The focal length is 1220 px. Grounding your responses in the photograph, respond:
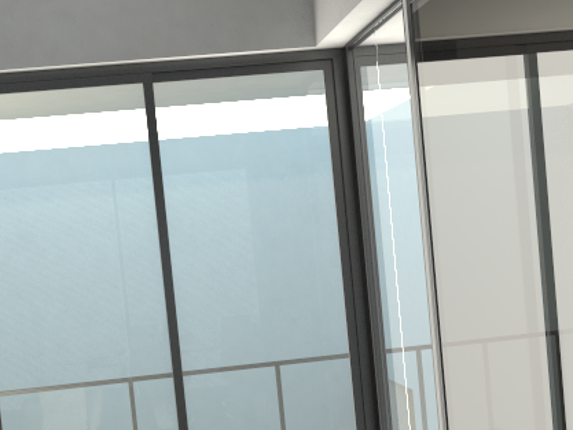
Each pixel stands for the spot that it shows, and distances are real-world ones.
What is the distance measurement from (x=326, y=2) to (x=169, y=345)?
1860 mm

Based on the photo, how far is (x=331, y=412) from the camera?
6299 millimetres

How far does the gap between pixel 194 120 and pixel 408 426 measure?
190cm

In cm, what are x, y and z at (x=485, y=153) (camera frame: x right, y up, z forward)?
(67, 21, 415)

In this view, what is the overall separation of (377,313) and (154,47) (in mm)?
1718

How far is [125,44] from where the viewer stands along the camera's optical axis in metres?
6.08

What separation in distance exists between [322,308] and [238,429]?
30.0 inches

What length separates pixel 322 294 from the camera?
6.31 meters

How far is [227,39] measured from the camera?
6151mm

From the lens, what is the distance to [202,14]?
6.14 m

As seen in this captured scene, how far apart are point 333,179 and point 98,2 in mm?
1464

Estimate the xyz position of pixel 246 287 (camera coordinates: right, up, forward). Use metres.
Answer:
(-0.20, -0.38, 6.26)

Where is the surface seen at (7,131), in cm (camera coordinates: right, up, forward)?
(-138, 41, 608)

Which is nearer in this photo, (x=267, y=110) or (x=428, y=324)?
(x=428, y=324)

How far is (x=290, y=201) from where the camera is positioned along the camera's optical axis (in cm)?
630

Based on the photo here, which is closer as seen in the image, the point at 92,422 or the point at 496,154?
the point at 496,154

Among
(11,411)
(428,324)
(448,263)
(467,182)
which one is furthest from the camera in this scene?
(11,411)

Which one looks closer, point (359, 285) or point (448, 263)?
point (448, 263)

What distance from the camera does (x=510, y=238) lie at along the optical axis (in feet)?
13.0

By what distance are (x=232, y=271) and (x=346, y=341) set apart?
700 millimetres

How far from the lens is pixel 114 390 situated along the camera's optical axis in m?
6.12

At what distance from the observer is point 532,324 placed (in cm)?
381

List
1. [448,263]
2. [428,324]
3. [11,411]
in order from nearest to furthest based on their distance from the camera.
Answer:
1. [448,263]
2. [428,324]
3. [11,411]
